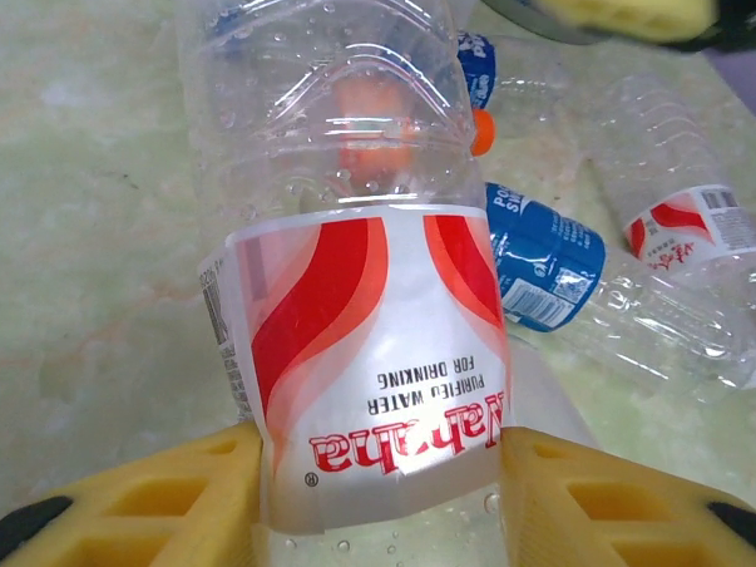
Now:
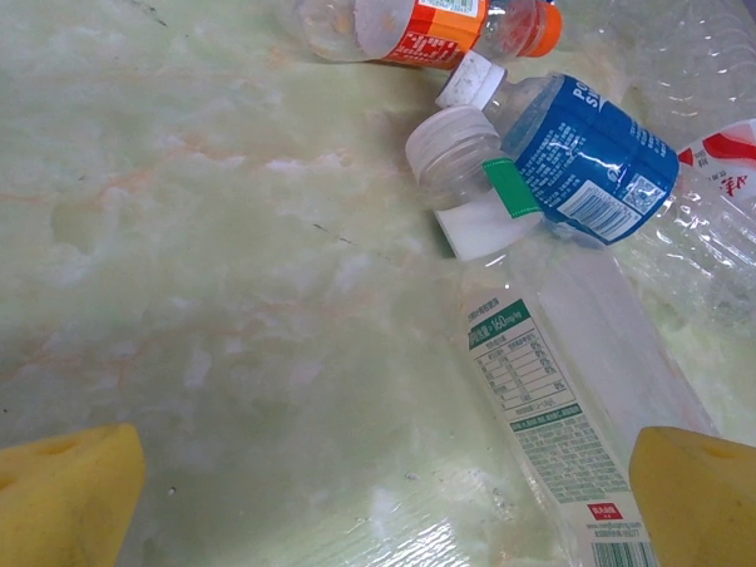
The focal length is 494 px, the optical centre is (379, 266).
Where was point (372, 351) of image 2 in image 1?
hidden
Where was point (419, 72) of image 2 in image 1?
hidden
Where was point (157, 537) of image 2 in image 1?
out of view
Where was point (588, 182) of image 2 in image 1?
[518, 280]
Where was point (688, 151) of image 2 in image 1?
[639, 220]
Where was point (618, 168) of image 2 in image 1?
[544, 264]
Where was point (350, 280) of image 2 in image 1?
hidden
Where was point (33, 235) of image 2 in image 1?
[23, 393]
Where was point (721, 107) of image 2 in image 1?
[662, 177]
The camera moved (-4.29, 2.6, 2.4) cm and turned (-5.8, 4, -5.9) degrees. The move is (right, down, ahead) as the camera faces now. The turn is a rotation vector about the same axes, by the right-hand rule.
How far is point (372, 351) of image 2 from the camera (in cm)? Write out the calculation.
In image 1: hidden, so can't triangulate
Depth by eye ≈ 20.1 cm
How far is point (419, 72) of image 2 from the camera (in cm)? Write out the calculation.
In image 1: hidden, so can't triangulate
Depth by eye ≈ 27.0 cm
